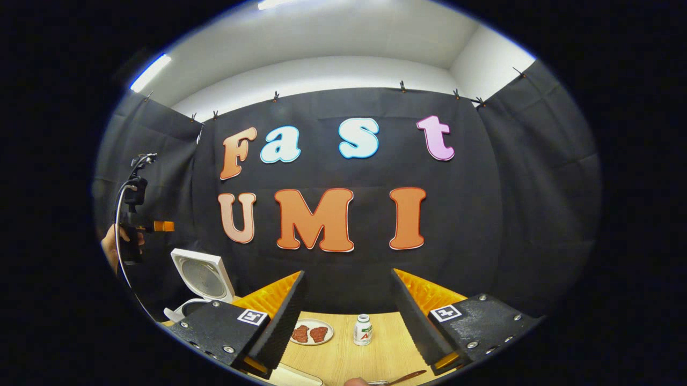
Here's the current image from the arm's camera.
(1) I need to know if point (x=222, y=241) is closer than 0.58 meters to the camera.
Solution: No
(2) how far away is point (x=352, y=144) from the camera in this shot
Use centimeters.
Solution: 77.4
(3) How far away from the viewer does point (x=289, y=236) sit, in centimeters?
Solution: 75.9
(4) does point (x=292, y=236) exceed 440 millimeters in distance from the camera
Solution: Yes
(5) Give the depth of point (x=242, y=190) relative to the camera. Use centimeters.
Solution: 82.9
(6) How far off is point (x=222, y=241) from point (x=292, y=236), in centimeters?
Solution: 54.3
